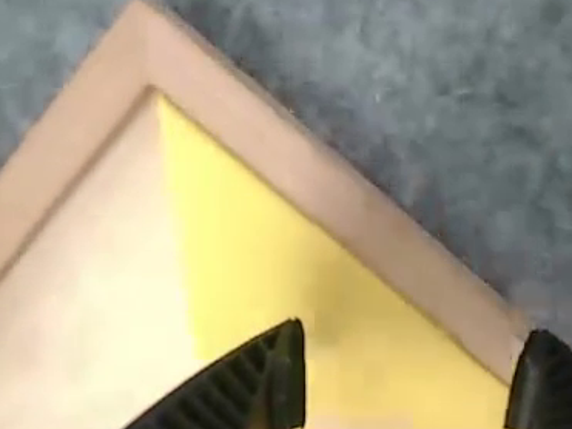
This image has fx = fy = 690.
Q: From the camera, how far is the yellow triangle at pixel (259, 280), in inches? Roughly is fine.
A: About 5 in.
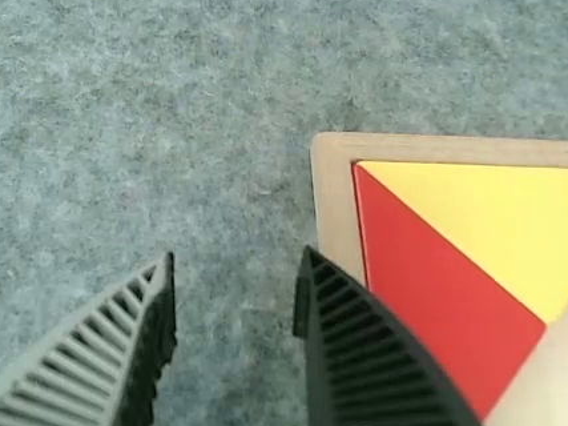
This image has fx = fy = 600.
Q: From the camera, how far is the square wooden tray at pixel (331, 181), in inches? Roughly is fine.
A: About 7 in.
